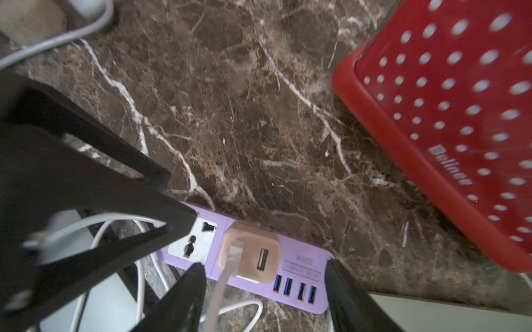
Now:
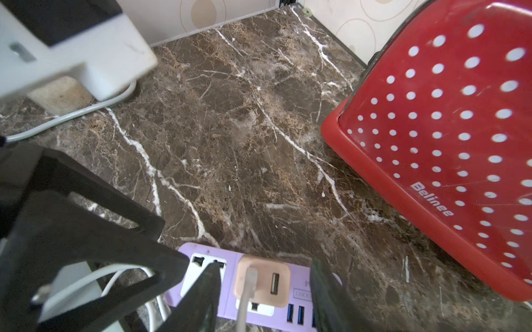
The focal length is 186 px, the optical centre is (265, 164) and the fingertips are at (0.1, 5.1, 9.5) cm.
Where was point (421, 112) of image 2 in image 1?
[465, 55]
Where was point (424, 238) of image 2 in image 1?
[430, 205]
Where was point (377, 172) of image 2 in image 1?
[392, 132]
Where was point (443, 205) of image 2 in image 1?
[462, 173]
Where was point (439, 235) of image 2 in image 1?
[448, 204]
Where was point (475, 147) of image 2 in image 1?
[526, 104]
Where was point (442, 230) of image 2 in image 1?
[453, 199]
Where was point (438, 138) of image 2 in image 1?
[481, 90]
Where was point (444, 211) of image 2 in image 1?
[462, 179]
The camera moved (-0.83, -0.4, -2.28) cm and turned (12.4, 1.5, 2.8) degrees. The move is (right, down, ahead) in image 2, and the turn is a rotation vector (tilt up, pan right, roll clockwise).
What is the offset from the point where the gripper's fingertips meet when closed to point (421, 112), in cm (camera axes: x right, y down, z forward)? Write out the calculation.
Match in image 1: (465, 55)
Lens distortion: small, but non-square pixels can throw off triangulation
Depth by eye ≈ 15.7 cm
Right of the camera ≈ 13.2 cm
Down from the camera ≈ -4.1 cm
From the fingertips = (right, down, depth) - fingertips = (13.2, -4.1, 15.7) - (0.1, 5.1, 9.5) = (13.1, -9.2, 6.2) cm
If I closed now, would that point be between the fingertips? no
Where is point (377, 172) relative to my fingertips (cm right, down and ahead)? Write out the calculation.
Match in image 1: (392, 132)
Lens distortion: small
Without the rotation = (392, 132) rotated by (-12.4, -1.5, -2.8) degrees = (382, 167)
Parallax in x = 382 - 377 = 5 px, too small to triangulate
Depth by eye ≈ 22.0 cm
Right of the camera = (x - centre x) * depth / focal length = (377 - 265) * 22.0 / 186 = 13.2 cm
Down from the camera = (y - centre y) * depth / focal length = (172 - 164) * 22.0 / 186 = 0.9 cm
From the fingertips = (right, down, depth) - fingertips = (13.2, 0.9, 22.0) - (0.1, 5.1, 9.5) = (13.1, -4.2, 12.5) cm
If I closed now, would that point be between the fingertips? no
